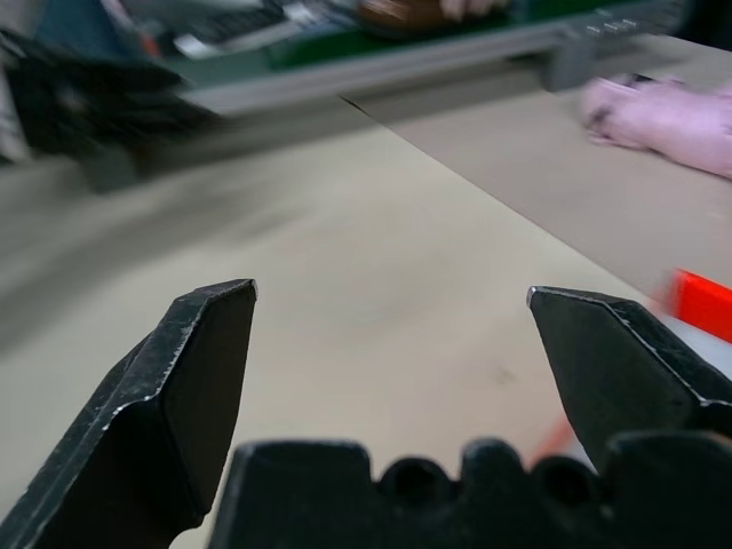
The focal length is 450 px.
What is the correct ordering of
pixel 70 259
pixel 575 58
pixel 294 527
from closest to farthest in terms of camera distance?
pixel 294 527, pixel 70 259, pixel 575 58

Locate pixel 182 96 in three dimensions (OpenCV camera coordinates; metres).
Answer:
(-0.137, -0.136, 0.346)

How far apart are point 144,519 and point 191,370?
2.1cm

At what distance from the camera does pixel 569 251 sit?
0.309m

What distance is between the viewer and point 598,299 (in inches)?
3.17

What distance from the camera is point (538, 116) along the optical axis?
17.38 inches

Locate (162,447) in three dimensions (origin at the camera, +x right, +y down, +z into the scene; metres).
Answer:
(-0.027, 0.024, 0.060)

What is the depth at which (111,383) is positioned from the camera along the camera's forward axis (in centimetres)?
6.2

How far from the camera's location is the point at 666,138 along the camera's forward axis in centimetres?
35.6

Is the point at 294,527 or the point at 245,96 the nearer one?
the point at 294,527

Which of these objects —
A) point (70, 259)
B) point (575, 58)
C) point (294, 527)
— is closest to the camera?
point (294, 527)

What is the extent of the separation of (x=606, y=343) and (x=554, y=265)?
0.788 ft

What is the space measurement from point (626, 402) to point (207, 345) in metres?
0.068

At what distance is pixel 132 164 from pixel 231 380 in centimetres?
35.1

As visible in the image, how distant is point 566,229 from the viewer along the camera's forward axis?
32.5 centimetres

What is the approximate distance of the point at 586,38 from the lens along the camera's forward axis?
16.85 inches

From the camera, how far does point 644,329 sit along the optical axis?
0.071 metres

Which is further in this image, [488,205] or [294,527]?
[488,205]

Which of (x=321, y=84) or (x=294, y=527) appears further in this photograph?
(x=321, y=84)

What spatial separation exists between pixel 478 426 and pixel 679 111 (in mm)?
301

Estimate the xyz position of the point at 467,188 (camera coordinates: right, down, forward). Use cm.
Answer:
(8.6, -6.9, 36.8)

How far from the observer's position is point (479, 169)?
0.385 m

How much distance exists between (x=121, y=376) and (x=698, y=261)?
343 mm
